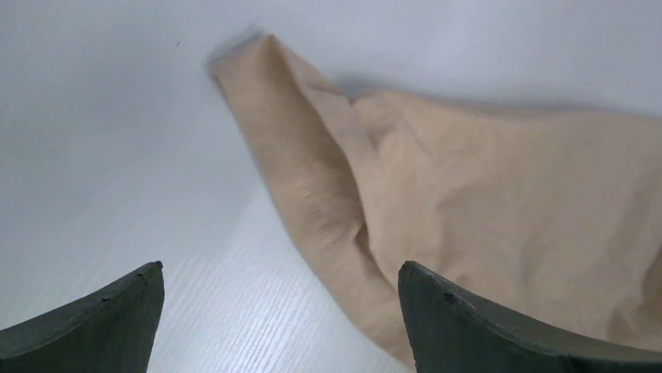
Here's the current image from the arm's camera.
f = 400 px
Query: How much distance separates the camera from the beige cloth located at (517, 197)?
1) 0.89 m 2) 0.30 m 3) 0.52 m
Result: 2)
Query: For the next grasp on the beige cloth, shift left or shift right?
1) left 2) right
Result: 2)
